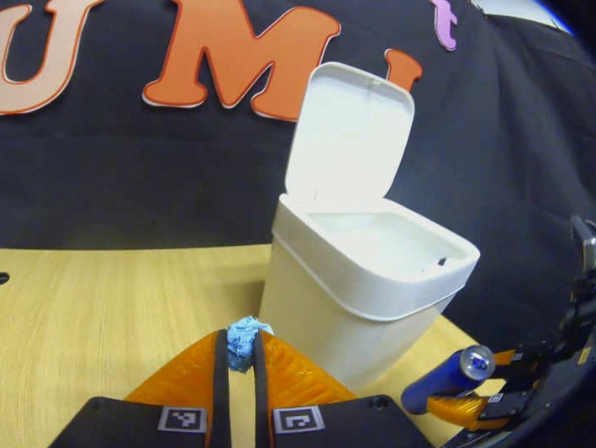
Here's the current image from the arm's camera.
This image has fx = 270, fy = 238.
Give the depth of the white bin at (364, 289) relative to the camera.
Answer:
The camera is separated from the white bin at (364, 289) by 20.3 centimetres.
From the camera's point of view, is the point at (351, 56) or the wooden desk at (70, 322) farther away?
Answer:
Between the wooden desk at (70, 322) and the point at (351, 56), the more distant from the lens is the point at (351, 56).
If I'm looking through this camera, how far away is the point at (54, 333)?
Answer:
Relative to the camera, the point at (54, 333) sits at a depth of 28.7 centimetres.
